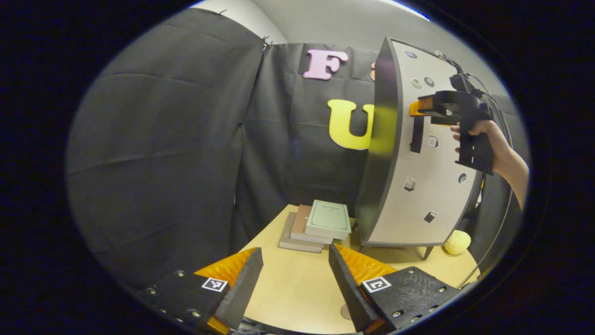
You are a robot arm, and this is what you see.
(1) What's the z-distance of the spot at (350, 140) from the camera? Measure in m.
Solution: It's 0.901 meters away.
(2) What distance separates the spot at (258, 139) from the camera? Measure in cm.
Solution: Looks like 101.4 centimeters.
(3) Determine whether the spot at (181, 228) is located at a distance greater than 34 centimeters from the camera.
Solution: yes
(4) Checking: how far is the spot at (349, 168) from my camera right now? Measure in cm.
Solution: Estimated at 92.6 centimeters.
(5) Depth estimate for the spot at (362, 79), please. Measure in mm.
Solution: Approximately 861 millimeters.
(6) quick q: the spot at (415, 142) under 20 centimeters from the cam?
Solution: no
